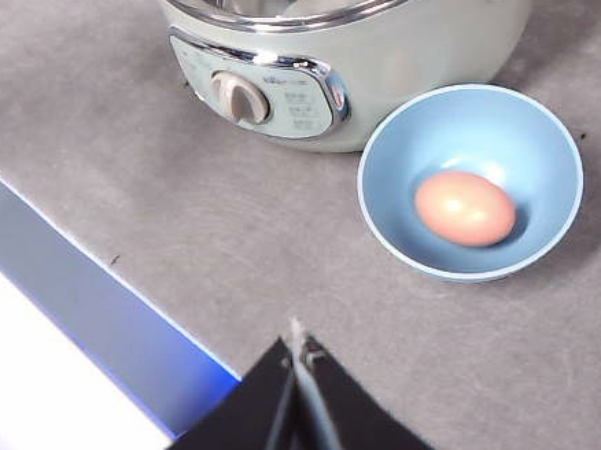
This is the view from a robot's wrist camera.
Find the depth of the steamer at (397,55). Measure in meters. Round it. 0.34 meters
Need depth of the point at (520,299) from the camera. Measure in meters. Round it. 0.37 meters
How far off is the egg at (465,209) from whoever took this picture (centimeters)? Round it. 36 centimeters
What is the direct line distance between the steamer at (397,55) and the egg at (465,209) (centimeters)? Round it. 9 centimeters
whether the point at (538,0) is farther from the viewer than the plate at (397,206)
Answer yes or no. Yes
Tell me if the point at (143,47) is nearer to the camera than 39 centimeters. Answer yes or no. No
